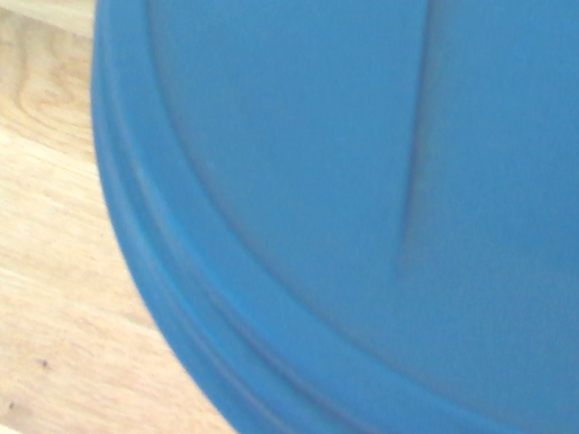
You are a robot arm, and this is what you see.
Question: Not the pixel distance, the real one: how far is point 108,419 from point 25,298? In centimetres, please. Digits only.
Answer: 5.9

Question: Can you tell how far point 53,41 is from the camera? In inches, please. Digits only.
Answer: 16.2

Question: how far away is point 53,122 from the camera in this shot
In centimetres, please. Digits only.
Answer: 39.8

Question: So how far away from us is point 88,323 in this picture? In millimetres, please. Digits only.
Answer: 366

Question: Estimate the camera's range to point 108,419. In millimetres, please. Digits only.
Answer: 352

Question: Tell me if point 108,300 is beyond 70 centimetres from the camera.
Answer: No.

